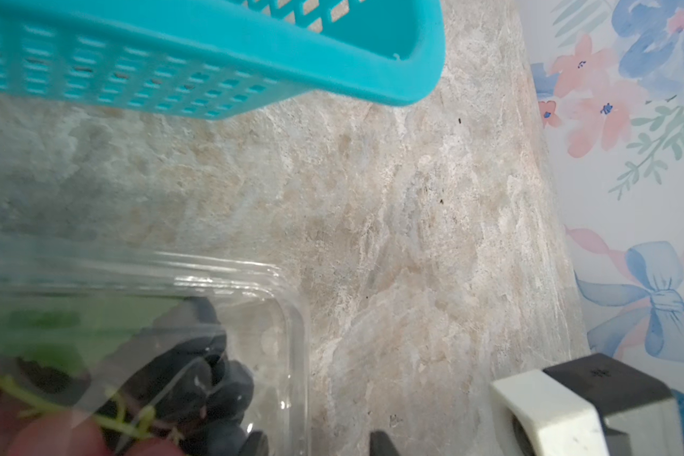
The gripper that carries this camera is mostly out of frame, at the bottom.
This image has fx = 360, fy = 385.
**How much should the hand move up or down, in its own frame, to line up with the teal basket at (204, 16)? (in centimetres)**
9.3 centimetres up

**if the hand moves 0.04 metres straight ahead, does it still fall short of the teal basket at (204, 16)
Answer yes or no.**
no

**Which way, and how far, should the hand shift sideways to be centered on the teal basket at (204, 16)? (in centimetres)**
2.3 centimetres to the left

